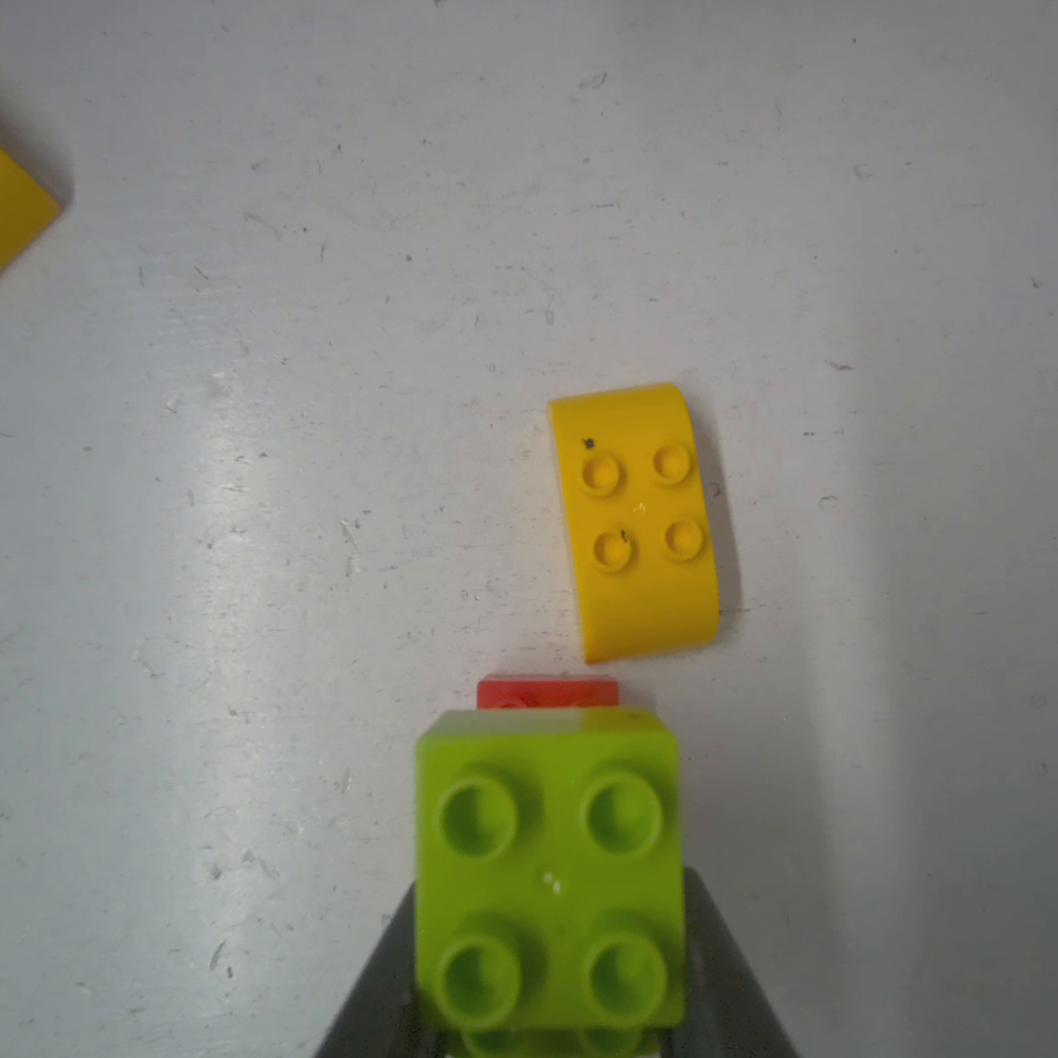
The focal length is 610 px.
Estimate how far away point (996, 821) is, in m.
0.15
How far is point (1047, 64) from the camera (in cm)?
17.9
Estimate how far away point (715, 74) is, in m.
0.18
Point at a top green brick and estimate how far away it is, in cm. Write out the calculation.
Location: (546, 813)
Endpoints: (415, 889), (683, 886)
Span in pixels = sqrt((683 - 415)**2 + (889 - 886)**2) = 268 px
Physical span ~ 3.2 cm
Depth = focal length * physical span / span in pixels = 610 * 3.2 / 268 = 7.3 cm
